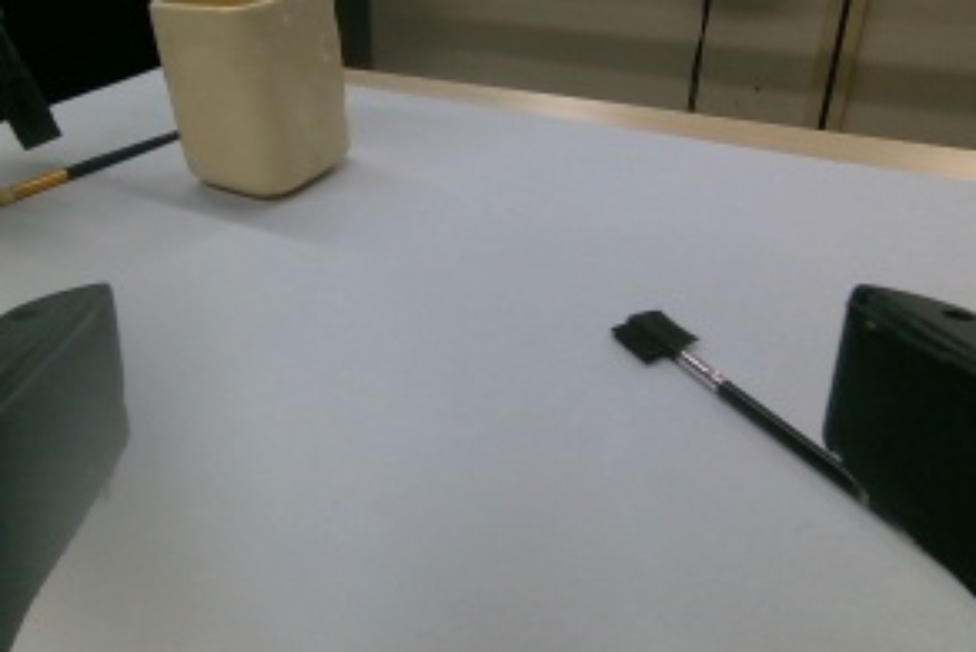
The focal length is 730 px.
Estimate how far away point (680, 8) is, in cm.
141.8
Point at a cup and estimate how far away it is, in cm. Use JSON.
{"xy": [249, 28], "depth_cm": 36.9}
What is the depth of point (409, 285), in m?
0.330
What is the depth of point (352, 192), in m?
0.424
